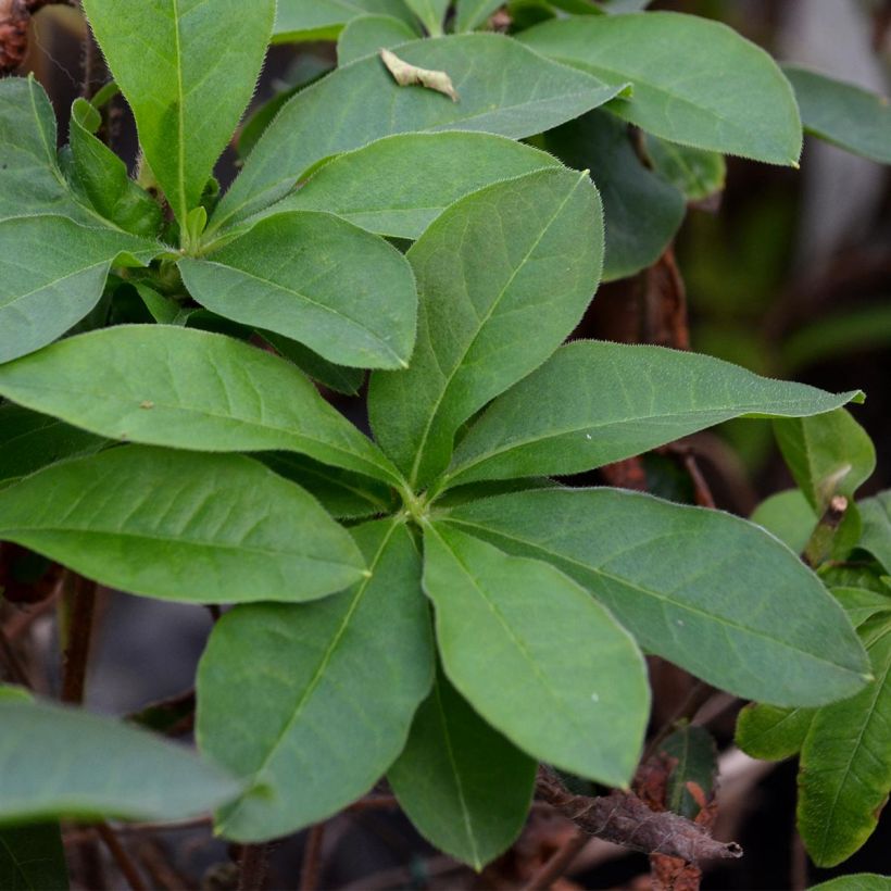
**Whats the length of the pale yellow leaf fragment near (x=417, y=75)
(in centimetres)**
1.6 cm

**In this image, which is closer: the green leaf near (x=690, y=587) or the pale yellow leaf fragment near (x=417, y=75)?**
The green leaf

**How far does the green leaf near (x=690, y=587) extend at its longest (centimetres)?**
7.4 cm

